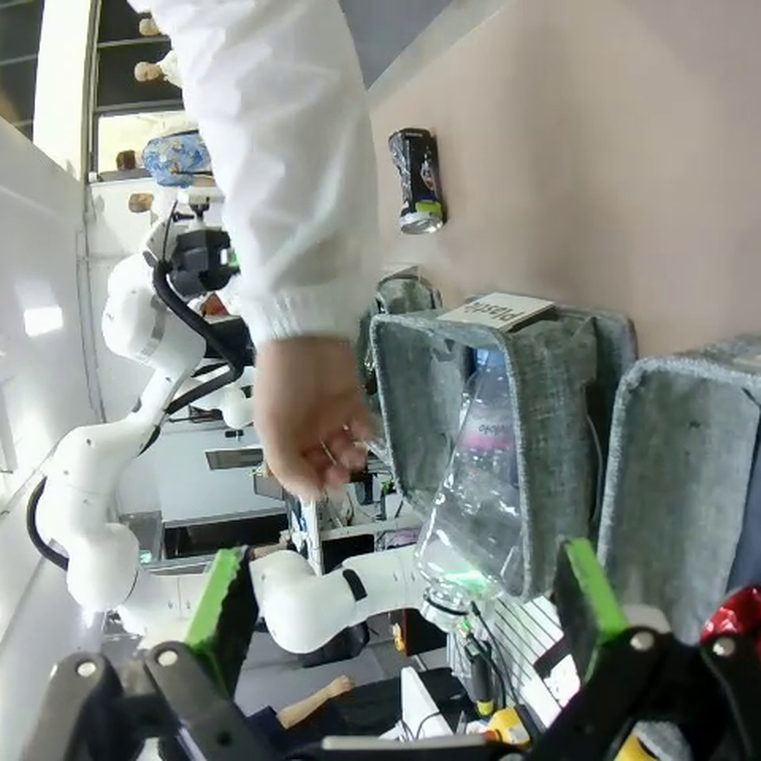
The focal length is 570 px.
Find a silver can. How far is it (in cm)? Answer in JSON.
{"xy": [417, 178], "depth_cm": 67.0}
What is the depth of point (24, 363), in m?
3.316
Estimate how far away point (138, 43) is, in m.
3.905
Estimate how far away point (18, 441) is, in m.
3.076
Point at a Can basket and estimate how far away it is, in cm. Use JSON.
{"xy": [679, 478], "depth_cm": 32.0}
